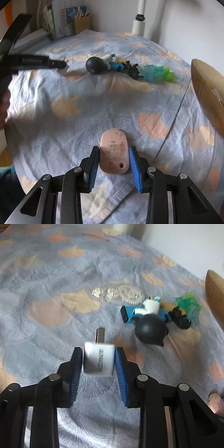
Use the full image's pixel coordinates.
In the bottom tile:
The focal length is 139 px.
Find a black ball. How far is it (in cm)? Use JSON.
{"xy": [150, 331], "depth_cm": 15.1}
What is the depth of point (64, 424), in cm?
9.2
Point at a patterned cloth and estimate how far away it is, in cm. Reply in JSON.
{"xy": [31, 277], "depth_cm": 19.9}
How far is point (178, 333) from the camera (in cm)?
19.8
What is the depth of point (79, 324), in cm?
16.6
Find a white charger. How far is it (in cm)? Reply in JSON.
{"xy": [99, 362], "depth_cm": 11.2}
